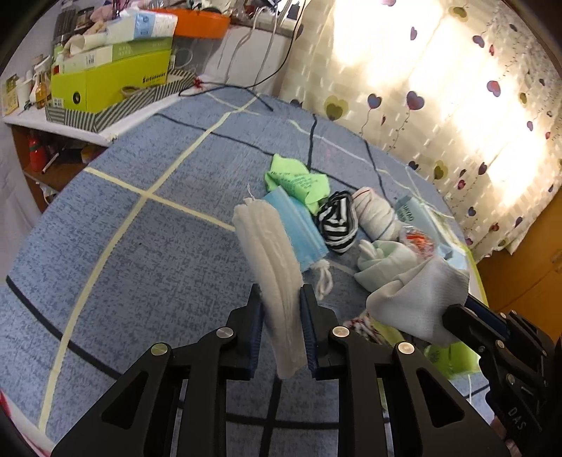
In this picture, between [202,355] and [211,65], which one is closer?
[202,355]

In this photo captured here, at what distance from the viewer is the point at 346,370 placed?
0.06 metres

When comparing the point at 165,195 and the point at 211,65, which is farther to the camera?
the point at 211,65

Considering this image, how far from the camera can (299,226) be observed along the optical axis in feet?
0.66

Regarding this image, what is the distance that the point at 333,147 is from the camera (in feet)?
1.37

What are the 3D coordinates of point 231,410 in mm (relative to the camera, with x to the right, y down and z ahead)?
(-32, 119, 109)

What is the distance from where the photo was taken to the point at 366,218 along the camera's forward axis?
0.26 metres

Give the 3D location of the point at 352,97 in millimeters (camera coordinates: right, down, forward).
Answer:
(202, -382, 486)

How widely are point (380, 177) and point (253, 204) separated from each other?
396mm

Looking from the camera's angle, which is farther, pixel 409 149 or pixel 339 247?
pixel 409 149

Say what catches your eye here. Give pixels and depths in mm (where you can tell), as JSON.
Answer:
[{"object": "white rolled sock", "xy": [372, 211], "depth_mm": 258}, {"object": "blue face mask", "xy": [298, 225], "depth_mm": 201}, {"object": "black-and-white striped sock", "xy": [337, 221], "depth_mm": 231}, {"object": "green box", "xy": [109, 81]}, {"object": "folded white cloth", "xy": [270, 260], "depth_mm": 112}, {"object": "pale mint sock", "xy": [383, 264], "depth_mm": 188}]

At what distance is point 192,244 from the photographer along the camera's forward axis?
178 mm

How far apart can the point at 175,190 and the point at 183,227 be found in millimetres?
50

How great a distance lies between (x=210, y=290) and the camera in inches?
6.30

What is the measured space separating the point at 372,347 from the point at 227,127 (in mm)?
352

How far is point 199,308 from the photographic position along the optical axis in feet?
0.49

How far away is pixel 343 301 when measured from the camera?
19.7cm

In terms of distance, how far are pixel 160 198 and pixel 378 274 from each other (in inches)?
8.95
